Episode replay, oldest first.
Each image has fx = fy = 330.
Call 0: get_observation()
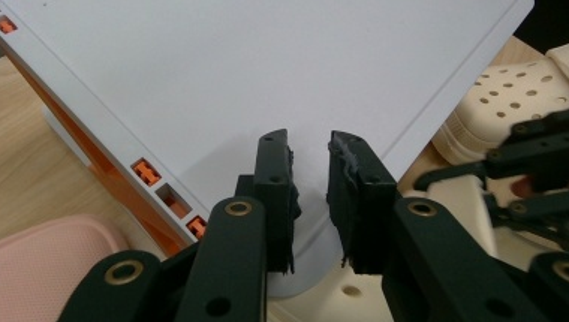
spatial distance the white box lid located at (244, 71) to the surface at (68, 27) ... 0.07 metres.
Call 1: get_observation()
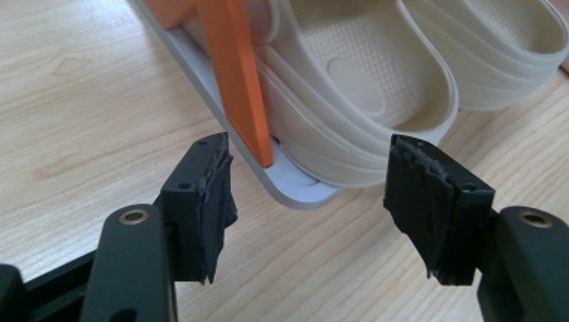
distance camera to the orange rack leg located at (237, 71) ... 0.15 metres.
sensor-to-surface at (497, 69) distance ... 0.19 metres.
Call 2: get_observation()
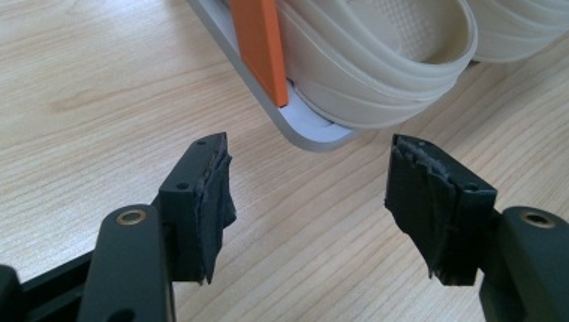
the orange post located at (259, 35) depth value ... 0.15 metres.
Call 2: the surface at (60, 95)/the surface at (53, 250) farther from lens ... The surface at (60, 95).
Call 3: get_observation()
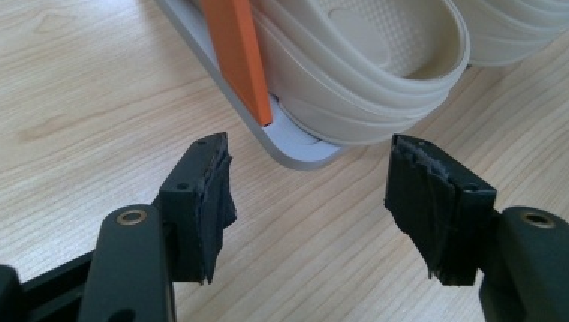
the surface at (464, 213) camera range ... 0.07 metres.
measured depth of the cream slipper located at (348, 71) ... 0.13 metres.
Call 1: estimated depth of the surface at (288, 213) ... 0.18 metres.
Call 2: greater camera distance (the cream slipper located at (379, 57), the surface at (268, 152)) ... The surface at (268, 152).
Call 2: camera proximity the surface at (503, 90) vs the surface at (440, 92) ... The surface at (440, 92).
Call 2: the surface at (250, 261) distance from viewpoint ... 0.15 metres.
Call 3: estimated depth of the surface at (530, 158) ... 0.22 metres.
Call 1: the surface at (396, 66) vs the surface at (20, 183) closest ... The surface at (20, 183).
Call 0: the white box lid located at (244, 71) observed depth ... 0.13 metres.
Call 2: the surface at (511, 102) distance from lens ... 0.24 metres.
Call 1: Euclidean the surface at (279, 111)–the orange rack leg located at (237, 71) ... 0.03 metres.
